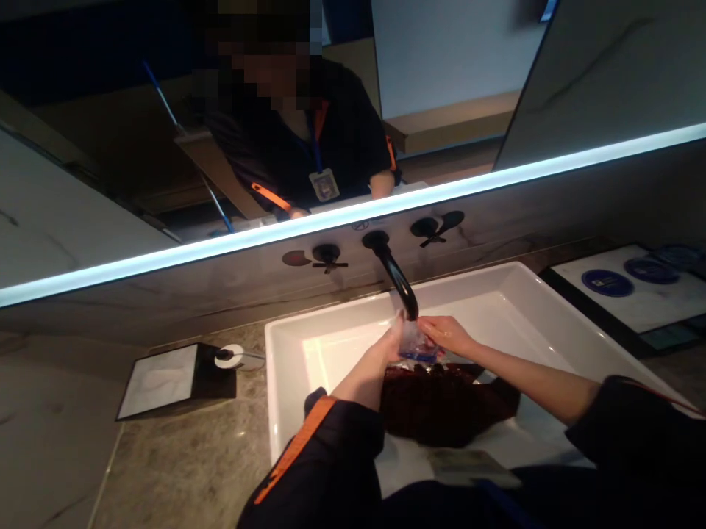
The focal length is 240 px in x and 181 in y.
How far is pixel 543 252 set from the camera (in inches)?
28.24

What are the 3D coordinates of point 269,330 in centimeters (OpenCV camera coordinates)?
(-17.8, 18.9, 51.4)

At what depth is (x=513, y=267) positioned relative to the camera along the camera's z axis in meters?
0.53

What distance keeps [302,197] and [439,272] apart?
498 mm

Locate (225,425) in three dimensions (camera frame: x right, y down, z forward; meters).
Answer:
(-0.283, 0.477, 0.539)

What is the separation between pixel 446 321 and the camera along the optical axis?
0.41m

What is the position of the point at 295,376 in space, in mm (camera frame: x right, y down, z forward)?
(-117, 305, 490)

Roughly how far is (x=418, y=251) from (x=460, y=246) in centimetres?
11.4

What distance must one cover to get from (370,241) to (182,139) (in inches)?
88.29

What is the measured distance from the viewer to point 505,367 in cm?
32.2

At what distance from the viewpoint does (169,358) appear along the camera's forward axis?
522 mm

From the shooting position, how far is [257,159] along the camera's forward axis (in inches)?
23.68

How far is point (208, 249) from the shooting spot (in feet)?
1.14

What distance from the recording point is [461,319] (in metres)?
0.62

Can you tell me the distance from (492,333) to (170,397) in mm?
707

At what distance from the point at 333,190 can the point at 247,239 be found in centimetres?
47.4

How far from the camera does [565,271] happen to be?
1.865 ft

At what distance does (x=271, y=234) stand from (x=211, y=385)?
1.895ft
